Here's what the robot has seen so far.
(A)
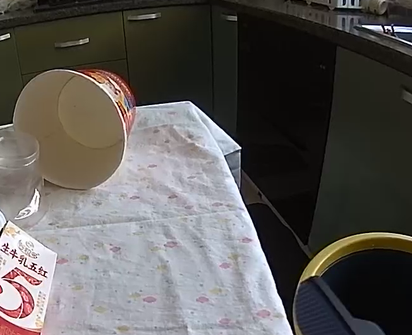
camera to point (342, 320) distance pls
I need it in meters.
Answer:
0.087 metres
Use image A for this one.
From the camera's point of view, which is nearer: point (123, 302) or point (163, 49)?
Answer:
Point (123, 302)
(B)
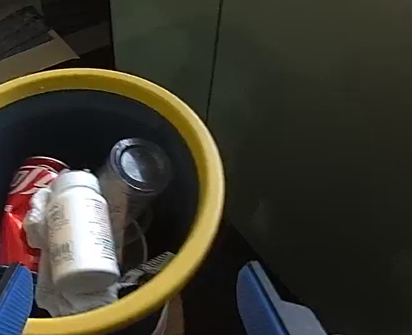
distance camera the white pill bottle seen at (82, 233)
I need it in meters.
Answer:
0.232 metres
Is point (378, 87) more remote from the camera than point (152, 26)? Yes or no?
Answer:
No
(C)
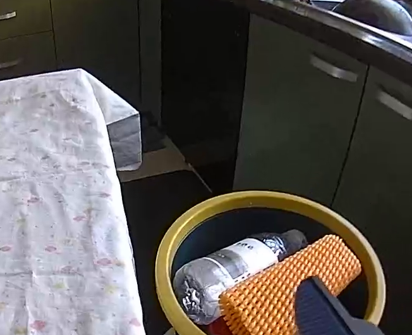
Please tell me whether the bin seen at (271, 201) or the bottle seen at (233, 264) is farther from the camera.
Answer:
The bin
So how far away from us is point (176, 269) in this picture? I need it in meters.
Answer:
0.362 metres
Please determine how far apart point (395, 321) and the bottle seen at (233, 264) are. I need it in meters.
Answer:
0.511 metres
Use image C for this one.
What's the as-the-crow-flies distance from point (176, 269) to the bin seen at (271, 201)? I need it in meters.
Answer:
0.134 metres
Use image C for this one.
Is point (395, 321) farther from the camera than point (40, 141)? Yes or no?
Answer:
Yes
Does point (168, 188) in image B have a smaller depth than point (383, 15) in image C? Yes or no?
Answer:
Yes
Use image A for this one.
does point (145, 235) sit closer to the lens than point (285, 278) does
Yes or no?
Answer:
Yes
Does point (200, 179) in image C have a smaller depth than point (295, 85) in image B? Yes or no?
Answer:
No
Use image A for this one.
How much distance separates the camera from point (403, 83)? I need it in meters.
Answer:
0.691 metres
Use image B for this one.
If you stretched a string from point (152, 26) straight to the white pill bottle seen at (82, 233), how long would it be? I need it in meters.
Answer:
0.617 metres
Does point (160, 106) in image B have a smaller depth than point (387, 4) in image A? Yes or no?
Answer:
Yes
